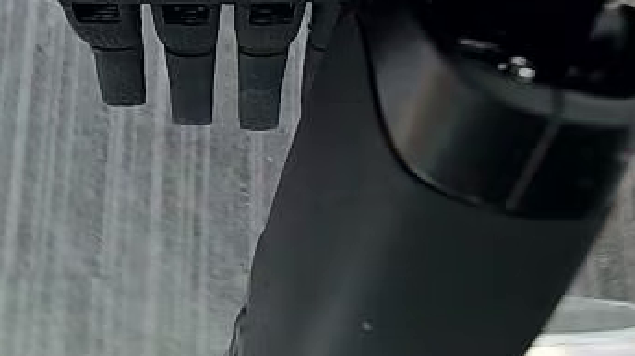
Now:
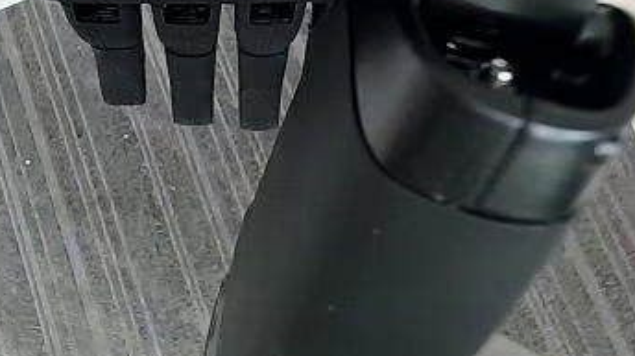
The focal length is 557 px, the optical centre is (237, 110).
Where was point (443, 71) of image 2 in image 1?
on the gripper
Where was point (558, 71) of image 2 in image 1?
on the gripper
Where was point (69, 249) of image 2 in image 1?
[153, 177]
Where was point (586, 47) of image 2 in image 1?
on the gripper
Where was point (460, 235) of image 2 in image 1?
on the gripper
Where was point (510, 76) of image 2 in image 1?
on the gripper
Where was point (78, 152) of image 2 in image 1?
hidden
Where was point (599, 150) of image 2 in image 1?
on the gripper
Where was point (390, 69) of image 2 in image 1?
on the gripper
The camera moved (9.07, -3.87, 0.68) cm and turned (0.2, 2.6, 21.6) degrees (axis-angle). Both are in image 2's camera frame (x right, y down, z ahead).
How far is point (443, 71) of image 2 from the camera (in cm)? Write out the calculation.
Match in image 1: it moves with the camera, so can't triangulate
Depth: about 5.5 cm
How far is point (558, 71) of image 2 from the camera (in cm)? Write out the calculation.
Match in image 1: it moves with the camera, so can't triangulate
Depth: about 6.1 cm
